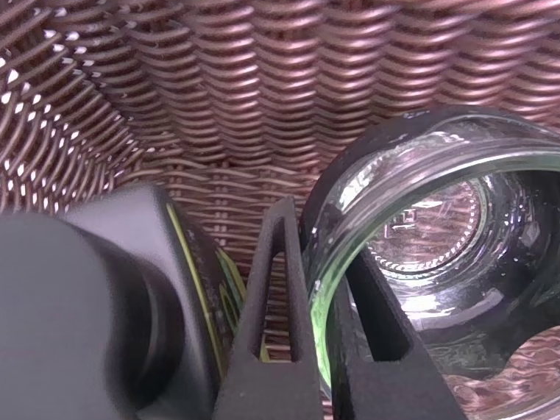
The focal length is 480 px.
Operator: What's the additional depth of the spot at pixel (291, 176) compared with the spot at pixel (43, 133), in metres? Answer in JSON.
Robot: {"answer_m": 0.039}
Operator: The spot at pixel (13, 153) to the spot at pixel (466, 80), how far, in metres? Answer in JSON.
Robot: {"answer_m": 0.155}
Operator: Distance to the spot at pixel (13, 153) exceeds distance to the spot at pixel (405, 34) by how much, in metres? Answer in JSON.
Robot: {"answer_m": 0.027}
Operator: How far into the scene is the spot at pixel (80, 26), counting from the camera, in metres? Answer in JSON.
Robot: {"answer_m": 0.150}
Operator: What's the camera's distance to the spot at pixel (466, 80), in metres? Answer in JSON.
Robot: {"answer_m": 0.153}
